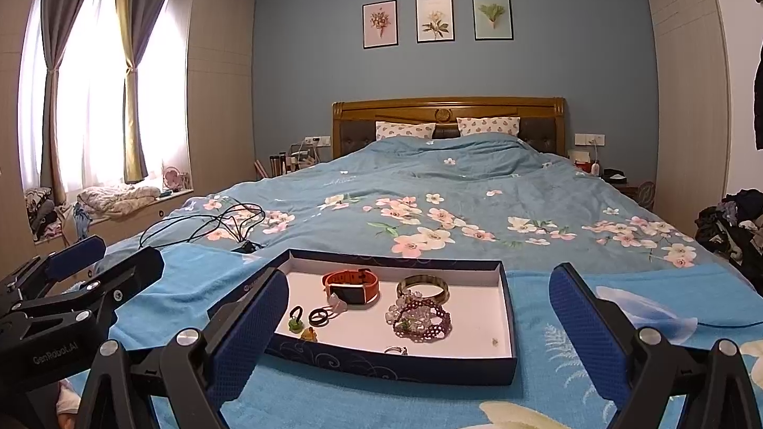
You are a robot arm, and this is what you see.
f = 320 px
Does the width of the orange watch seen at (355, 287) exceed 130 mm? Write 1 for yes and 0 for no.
0
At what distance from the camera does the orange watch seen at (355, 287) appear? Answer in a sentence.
I'd say 348 mm.
